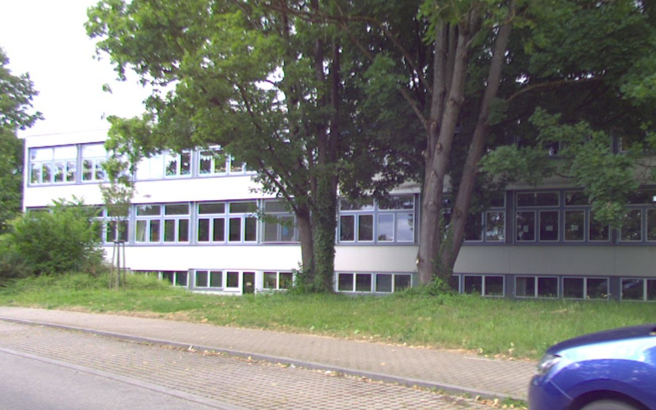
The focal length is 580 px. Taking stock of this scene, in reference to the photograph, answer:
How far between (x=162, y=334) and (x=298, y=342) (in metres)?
3.17

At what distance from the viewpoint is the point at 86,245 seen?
1139 inches

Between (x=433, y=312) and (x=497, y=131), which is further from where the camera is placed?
(x=497, y=131)

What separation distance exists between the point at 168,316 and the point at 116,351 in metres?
5.05

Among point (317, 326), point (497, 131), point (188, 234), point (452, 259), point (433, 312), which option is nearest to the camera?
point (317, 326)

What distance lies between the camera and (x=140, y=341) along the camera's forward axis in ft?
37.2

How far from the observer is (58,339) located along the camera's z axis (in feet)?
39.5

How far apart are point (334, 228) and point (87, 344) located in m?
10.4

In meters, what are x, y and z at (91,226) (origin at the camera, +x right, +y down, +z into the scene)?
(-10.86, 1.04, 28.87)

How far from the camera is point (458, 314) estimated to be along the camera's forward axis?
1300 cm

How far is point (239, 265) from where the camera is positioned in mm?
33556

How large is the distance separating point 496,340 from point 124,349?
630 cm

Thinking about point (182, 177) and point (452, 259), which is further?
point (182, 177)

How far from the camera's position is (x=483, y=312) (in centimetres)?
1317

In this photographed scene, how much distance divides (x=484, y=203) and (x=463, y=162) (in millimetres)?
1464

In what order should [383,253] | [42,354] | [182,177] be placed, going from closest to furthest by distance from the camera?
[42,354] → [383,253] → [182,177]

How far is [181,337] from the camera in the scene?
11.3 metres

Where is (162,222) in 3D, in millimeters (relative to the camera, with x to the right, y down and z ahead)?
(-9719, 1090, 36568)

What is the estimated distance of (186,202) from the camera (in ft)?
117

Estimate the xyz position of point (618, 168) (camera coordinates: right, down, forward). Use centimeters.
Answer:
(651, -83, 1244)

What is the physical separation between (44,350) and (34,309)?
10.3m

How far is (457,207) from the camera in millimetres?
18876
